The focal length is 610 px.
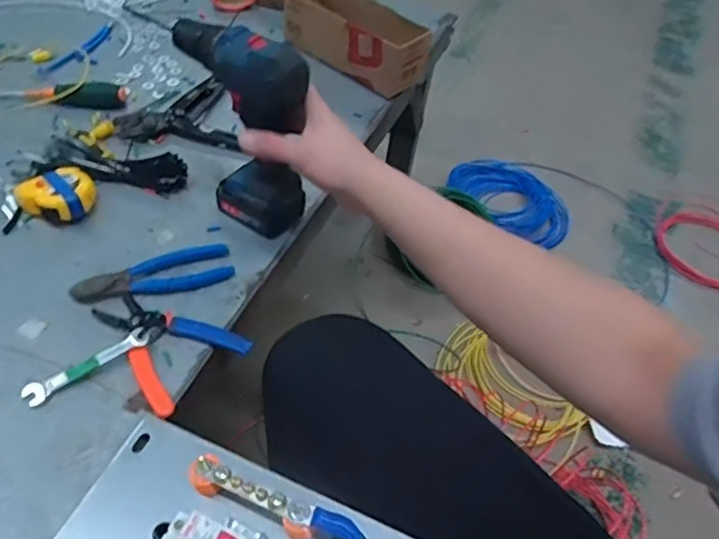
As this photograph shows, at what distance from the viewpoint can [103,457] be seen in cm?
51.7

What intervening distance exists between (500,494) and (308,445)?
162mm

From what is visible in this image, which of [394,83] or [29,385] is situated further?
[394,83]

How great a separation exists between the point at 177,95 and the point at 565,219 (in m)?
0.983

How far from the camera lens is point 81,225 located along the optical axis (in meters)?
0.691

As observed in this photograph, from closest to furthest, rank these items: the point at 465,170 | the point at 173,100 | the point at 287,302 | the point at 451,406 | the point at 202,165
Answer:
1. the point at 451,406
2. the point at 202,165
3. the point at 173,100
4. the point at 287,302
5. the point at 465,170

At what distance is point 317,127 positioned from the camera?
22.95 inches

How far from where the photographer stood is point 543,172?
5.200 ft

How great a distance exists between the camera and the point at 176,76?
91.6cm

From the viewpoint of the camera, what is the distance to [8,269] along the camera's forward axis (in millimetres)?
642

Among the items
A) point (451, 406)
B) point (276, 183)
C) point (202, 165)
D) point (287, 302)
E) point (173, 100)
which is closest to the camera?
point (451, 406)

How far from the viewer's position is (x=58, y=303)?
61.7cm

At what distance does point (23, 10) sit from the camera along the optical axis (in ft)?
3.306

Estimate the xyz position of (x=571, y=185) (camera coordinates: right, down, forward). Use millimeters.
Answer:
(533, -212, 1566)

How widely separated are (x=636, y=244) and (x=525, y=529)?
1.134 m

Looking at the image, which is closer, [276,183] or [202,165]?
[276,183]

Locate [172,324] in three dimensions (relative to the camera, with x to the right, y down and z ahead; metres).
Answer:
(-0.188, 0.055, 0.604)

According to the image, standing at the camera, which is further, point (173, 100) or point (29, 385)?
point (173, 100)

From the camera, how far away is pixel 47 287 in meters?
0.628

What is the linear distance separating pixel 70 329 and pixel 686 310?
128.5cm

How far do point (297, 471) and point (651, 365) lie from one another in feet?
0.921

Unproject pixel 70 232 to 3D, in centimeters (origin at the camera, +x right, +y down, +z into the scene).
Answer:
(-33.0, -4.2, 68.1)

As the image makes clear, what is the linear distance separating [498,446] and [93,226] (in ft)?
1.644
